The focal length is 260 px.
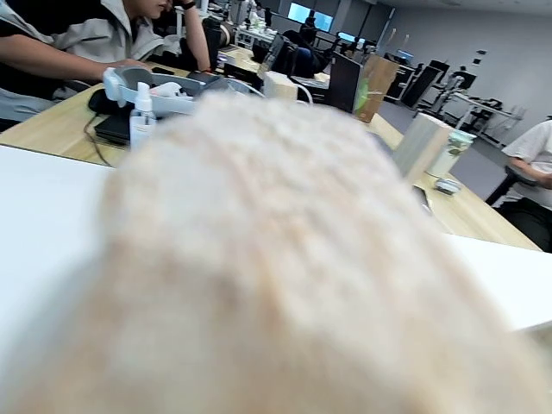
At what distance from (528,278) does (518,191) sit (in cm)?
113.9

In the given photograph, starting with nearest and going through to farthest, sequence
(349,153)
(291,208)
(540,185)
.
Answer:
(291,208) < (349,153) < (540,185)

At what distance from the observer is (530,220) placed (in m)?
1.23

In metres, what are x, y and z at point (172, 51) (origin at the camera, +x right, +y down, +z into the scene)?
(-0.394, -0.626, 1.012)

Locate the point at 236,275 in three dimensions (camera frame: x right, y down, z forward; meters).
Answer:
(-0.008, 0.013, 0.054)

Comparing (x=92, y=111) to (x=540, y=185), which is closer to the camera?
(x=92, y=111)

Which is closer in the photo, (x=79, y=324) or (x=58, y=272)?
(x=79, y=324)

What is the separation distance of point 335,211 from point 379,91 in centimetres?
133.4

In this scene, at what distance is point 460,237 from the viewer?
589mm

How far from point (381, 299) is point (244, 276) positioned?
2.9cm

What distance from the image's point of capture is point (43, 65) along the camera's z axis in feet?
2.12

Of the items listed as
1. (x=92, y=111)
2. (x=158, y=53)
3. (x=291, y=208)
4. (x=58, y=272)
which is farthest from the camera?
(x=158, y=53)

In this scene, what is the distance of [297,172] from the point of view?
86 mm

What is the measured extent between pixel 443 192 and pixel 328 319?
90.8 centimetres

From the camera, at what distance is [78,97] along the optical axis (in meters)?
0.62

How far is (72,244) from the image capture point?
304mm

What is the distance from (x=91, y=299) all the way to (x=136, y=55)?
107.5 cm

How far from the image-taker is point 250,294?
0.05m

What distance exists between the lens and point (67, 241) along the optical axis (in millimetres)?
305

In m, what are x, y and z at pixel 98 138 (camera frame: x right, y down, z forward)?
(-0.336, -0.144, 0.503)

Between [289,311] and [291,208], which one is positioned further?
[291,208]

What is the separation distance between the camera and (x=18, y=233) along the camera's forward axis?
295 mm

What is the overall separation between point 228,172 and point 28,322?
10.86 inches
